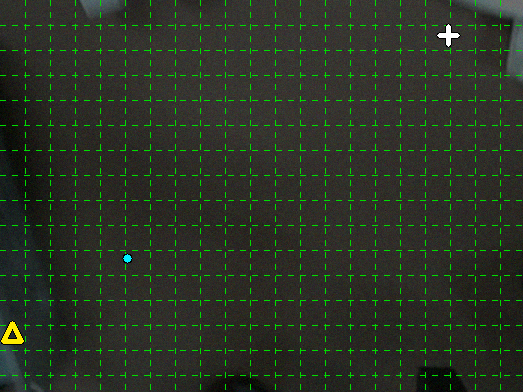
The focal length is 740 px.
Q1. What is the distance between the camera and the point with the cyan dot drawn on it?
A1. About 25.5cm.

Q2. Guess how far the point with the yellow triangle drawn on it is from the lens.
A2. About 22.6cm.

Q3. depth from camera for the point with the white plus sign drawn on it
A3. About 22.5cm.

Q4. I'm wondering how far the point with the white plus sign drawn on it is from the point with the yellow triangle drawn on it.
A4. About 16.2cm.

